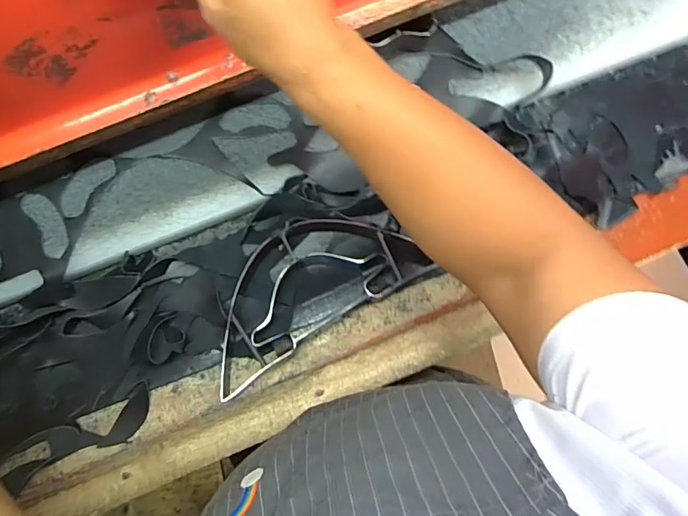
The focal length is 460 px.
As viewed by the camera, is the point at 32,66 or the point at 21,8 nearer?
the point at 21,8

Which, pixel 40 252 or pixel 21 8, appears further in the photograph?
pixel 40 252

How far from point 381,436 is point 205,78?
13.80 inches

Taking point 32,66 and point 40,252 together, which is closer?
point 32,66

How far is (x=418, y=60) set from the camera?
1.719 feet

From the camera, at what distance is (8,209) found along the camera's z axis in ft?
1.513

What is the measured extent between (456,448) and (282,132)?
0.365 meters

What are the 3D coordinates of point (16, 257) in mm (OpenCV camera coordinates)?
(-335, 0, 460)

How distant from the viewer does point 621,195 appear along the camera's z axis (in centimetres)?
53.0

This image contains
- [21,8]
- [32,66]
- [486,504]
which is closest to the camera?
[486,504]

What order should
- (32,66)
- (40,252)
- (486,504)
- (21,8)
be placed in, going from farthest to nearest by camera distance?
(40,252) > (32,66) > (21,8) > (486,504)

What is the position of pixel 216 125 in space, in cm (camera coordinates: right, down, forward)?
(-13.8, -14.3, 49.6)

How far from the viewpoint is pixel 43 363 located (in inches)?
18.51

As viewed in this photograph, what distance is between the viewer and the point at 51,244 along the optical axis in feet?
1.526

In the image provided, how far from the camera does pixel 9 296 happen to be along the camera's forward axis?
461 mm

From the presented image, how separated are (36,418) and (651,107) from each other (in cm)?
76.2

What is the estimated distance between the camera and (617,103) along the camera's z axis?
1.855ft

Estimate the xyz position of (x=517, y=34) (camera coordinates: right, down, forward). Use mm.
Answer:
(194, -252, 534)

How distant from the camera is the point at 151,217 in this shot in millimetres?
479

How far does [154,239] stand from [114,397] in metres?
0.167

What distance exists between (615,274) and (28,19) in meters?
0.415

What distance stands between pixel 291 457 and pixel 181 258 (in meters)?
0.286

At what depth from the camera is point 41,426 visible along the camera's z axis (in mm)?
457
